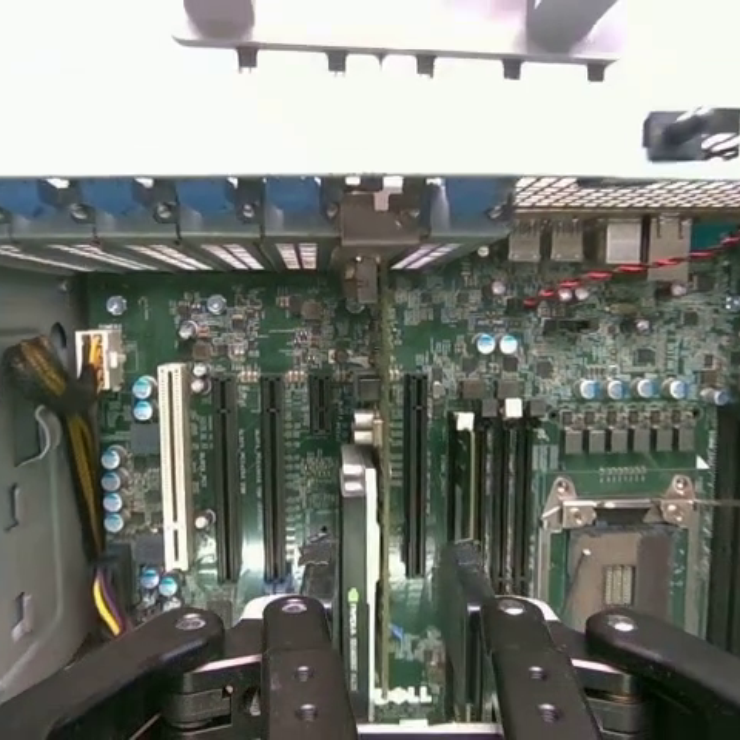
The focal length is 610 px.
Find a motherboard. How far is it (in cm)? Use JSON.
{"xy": [538, 430], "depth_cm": 26.8}
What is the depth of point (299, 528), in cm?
26.6
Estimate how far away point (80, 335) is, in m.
0.232
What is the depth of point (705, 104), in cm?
11.2
